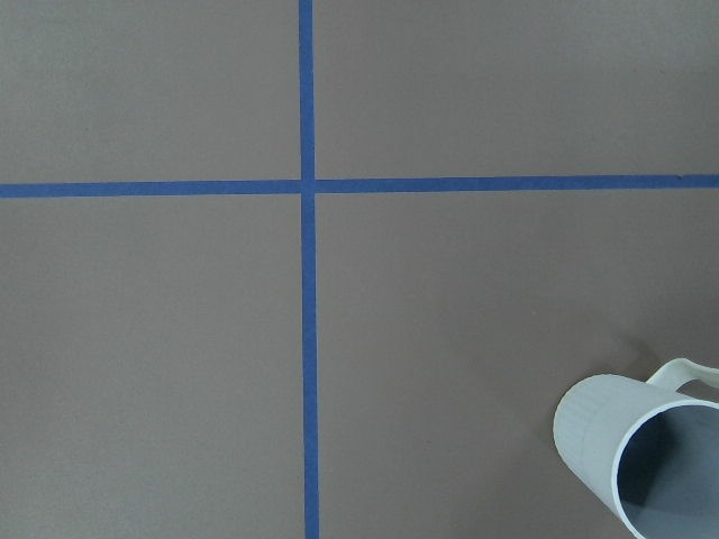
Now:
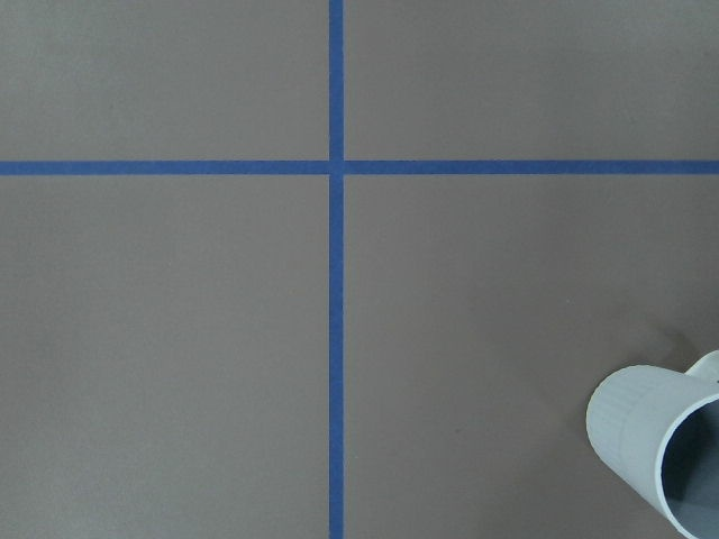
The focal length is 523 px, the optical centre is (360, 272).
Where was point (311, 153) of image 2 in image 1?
[284, 172]
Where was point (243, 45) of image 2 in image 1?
[215, 69]
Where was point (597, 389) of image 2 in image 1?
[563, 398]
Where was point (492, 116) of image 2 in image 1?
[458, 135]
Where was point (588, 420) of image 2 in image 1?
[554, 429]
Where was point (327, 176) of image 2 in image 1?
[299, 195]
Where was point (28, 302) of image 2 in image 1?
[6, 322]
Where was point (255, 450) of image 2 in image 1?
[231, 464]
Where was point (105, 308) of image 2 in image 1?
[82, 326]
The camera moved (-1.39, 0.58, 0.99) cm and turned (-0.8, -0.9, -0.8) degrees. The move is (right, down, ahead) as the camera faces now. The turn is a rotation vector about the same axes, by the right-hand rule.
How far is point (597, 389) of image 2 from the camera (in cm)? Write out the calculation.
Match in image 1: (563, 398)
Lens distortion: small
Corrected for the turn = (563, 398) rotated by (0.8, 0.9, 0.8) degrees = (570, 394)
Disparity in x = 570 - 597 = -27 px
Pixels from centre = 570 - 360 = 210 px
Depth = (focal length × move right - pixels from centre × move ahead) / disparity = (523 × (-1.39) - 210 × 0.99) / (-27) = (-726.97 - 207.9) / (-27) = -934.87 / (-27) = 34.6 cm
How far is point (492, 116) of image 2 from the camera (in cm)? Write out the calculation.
Match in image 1: (458, 135)
Lens distortion: small
Corrected for the turn = (458, 135) rotated by (0.8, 0.9, 0.8) degrees = (469, 128)
Disparity in x = 469 - 492 = -23 px
Pixels from centre = 469 - 360 = 109 px
Depth = (focal length × move right - pixels from centre × move ahead) / disparity = (523 × (-1.39) - 109 × 0.99) / (-23) = (-726.97 - 107.91) / (-23) = -834.88 / (-23) = 36.3 cm
